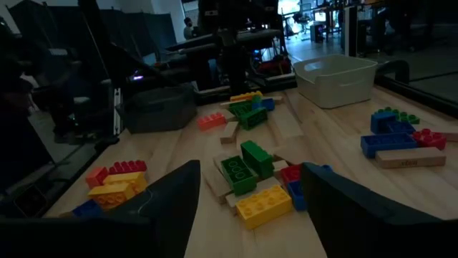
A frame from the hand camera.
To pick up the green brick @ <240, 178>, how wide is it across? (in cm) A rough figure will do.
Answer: 3 centimeters
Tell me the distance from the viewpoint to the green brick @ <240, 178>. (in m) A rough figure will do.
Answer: 0.31 meters
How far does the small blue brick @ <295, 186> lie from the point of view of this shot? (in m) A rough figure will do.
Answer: 0.30 meters
